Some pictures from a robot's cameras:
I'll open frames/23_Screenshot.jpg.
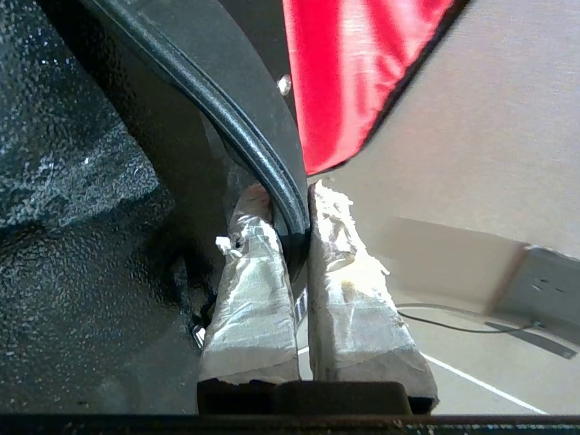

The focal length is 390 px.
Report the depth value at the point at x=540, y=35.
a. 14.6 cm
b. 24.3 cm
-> b
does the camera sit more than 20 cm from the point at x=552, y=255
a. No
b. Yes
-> b
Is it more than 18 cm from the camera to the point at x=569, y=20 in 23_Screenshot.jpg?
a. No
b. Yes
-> b
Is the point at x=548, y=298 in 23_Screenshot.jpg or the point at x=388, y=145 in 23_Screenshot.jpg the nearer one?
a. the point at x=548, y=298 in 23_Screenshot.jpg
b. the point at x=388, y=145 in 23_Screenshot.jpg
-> b
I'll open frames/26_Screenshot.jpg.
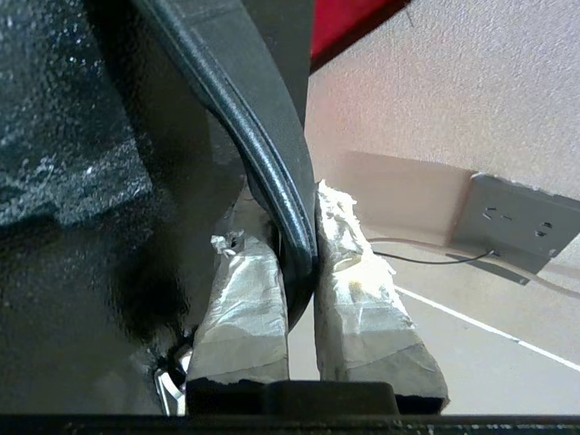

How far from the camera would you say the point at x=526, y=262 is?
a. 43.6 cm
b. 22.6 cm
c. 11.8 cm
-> a
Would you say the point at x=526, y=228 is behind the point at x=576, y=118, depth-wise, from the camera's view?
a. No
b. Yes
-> b
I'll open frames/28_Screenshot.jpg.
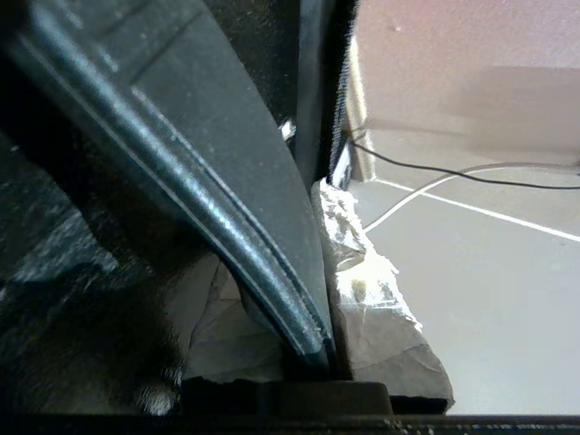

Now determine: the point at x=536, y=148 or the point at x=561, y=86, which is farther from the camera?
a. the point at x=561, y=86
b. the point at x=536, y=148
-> b
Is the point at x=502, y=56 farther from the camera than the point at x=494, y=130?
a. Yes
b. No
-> b
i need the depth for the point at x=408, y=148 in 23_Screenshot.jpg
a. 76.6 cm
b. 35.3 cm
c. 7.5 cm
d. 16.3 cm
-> b
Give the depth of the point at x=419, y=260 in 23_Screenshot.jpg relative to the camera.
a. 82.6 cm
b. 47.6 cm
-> b
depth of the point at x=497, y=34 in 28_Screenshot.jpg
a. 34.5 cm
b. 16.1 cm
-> a
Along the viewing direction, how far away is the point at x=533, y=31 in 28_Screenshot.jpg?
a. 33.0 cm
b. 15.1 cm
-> a
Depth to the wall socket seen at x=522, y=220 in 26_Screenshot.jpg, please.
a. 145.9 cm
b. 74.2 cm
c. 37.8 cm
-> c
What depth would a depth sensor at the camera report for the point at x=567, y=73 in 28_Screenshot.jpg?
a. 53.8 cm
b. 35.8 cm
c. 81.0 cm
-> b
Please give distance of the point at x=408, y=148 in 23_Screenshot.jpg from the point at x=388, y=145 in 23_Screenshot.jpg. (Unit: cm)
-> 1.7 cm.
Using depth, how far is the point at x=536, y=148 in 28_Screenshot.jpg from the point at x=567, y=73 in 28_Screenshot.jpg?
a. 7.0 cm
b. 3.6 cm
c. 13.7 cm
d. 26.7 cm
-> c
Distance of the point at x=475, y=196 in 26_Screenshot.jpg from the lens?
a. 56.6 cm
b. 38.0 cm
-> b
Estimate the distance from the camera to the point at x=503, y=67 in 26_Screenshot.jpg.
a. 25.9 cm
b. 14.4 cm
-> a
